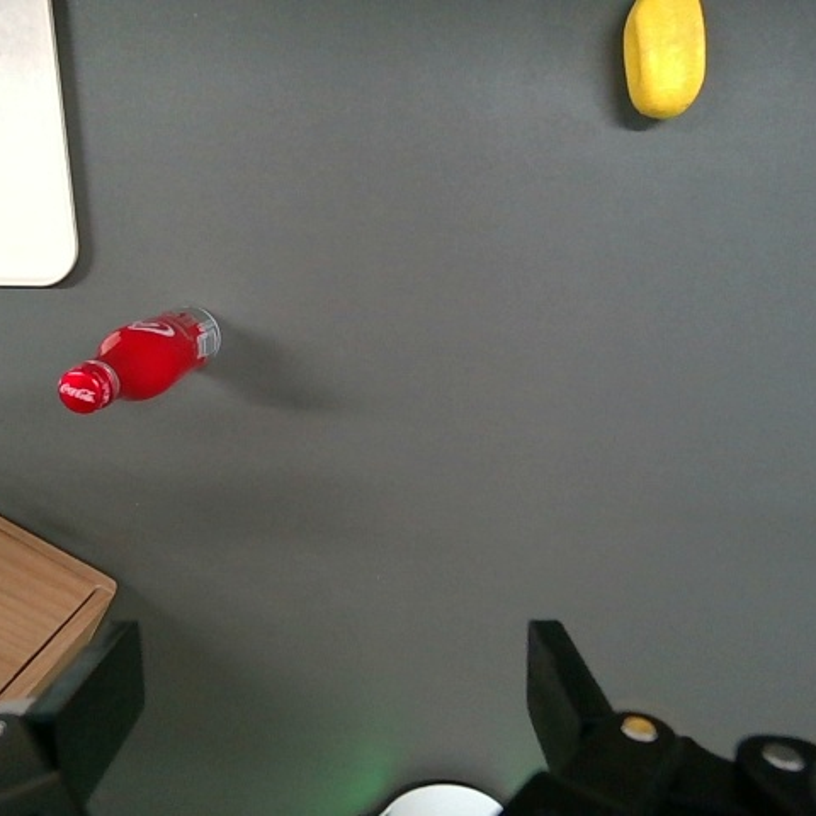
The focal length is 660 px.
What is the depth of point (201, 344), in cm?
50.2
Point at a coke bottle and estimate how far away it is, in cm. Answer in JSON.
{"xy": [140, 361], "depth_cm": 41.6}
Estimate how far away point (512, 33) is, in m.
0.466
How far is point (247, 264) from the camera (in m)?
0.523
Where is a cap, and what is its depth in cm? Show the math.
Position in the image: (85, 386)
Edges: (63, 400), (114, 374)
Apparent span = √((114 − 63)² + (400 − 374)²) = 57 px
Physical span ≈ 3.2 cm
Depth = focal length × physical span / apparent span = 660 × 3.2 / 57 = 37.1 cm
